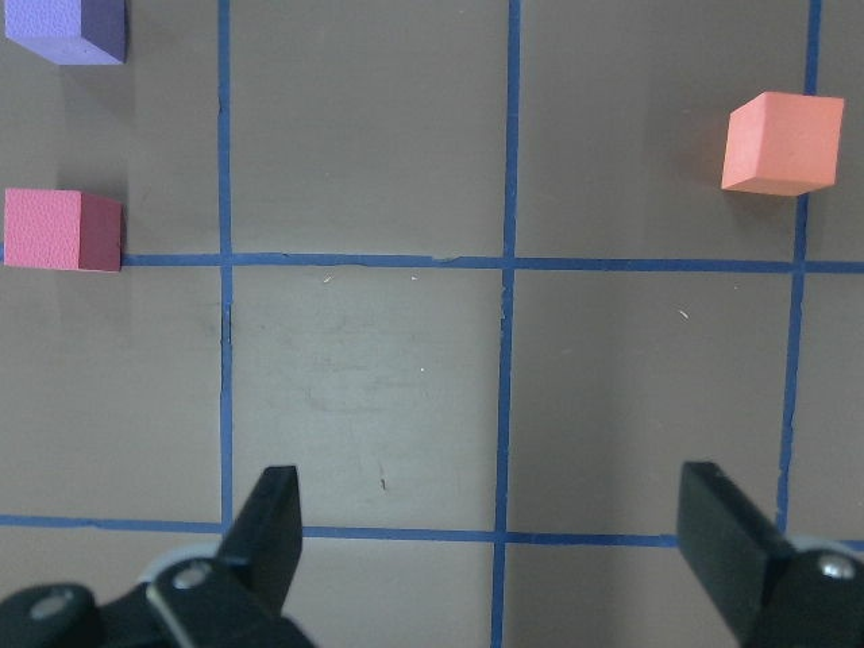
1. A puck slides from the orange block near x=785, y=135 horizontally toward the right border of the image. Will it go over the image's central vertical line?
No
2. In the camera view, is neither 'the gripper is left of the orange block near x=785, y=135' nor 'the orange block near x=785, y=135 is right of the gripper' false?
Yes
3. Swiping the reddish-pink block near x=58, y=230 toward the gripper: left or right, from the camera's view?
Right
